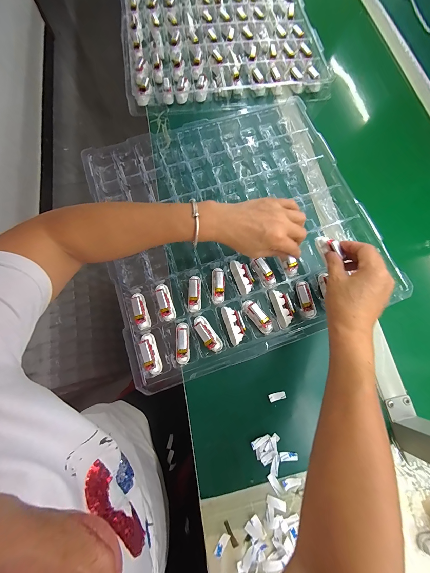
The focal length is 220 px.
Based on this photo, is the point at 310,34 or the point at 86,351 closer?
the point at 310,34

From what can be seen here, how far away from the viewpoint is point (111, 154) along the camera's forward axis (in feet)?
1.376

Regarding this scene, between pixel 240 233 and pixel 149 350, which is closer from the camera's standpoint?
pixel 240 233

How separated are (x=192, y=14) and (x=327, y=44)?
105.1 cm

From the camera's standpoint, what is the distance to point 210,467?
31.5 centimetres

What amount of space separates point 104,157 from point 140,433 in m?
0.552

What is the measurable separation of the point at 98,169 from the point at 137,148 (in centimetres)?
8.8

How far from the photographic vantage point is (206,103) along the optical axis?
490 mm

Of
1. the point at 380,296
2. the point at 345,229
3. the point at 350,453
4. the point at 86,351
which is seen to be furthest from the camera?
the point at 86,351

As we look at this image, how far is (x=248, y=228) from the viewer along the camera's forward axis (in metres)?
0.288

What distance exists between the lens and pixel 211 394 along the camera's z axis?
36.9 cm

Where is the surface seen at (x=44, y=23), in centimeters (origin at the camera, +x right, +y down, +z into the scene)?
(-110.6, -170.6, 139.6)

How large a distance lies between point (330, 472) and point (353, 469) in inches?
0.82

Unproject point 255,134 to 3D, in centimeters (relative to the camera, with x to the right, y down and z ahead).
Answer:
(9.0, -33.9, 48.1)

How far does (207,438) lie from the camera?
335mm

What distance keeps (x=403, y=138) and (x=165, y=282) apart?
1.184m

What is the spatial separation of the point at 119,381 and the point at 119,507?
2.332ft

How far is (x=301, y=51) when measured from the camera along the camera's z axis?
1.699 ft

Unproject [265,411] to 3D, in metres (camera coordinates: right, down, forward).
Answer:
(0.079, 0.199, 0.342)

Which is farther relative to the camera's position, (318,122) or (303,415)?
(318,122)

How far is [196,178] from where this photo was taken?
445 mm

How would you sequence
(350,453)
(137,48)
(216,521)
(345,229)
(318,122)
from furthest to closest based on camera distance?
1. (318,122)
2. (137,48)
3. (345,229)
4. (216,521)
5. (350,453)

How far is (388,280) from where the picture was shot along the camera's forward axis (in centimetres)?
25.8
